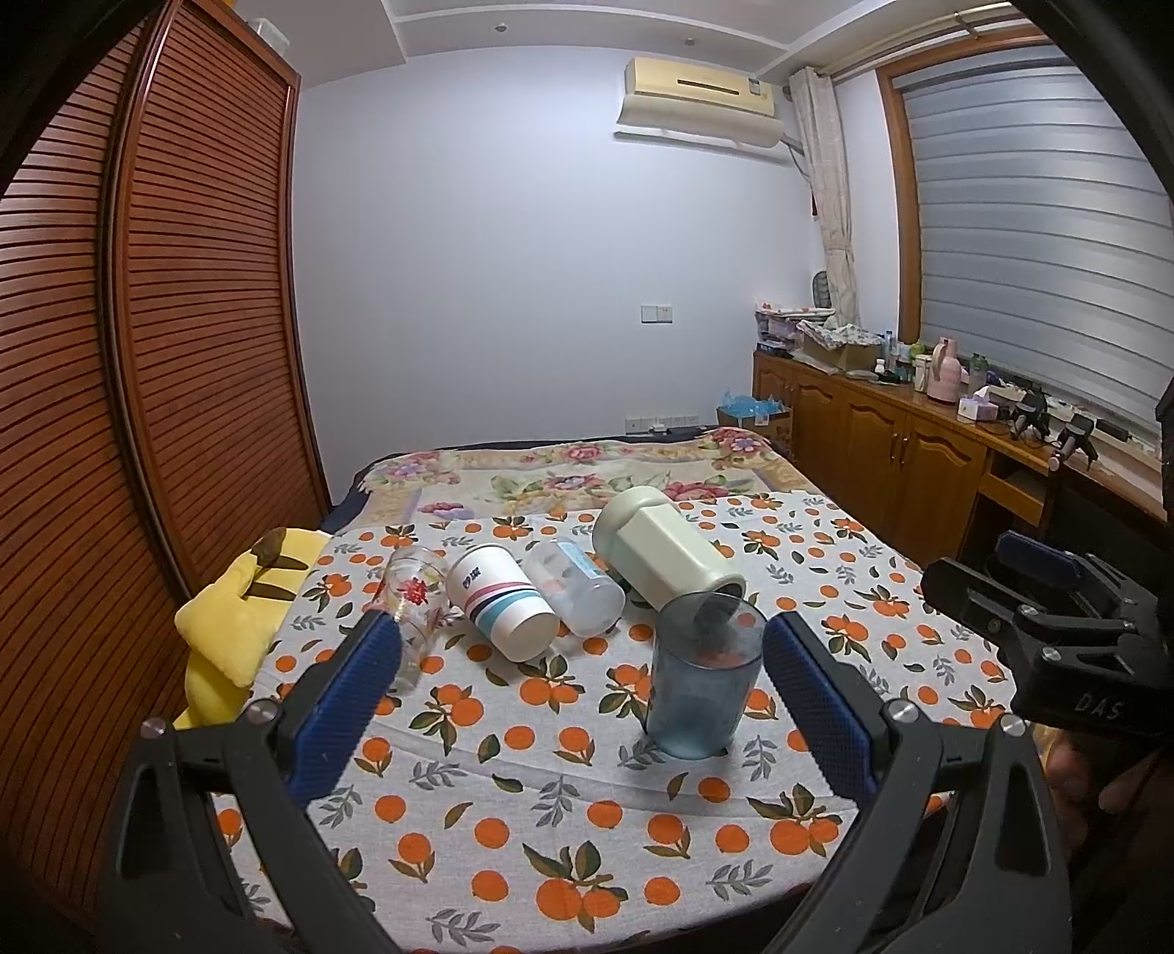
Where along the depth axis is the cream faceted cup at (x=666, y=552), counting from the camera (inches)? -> Around 14.3 in.
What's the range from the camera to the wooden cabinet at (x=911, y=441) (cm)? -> Around 132.1 cm.
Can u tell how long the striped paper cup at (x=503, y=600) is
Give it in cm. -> Around 10.3 cm.
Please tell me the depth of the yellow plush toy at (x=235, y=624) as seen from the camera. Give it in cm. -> Around 44.1 cm.
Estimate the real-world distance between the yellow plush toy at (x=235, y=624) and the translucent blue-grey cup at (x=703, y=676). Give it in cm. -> Around 57.3 cm.
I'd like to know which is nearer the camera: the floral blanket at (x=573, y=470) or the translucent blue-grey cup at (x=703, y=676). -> The translucent blue-grey cup.
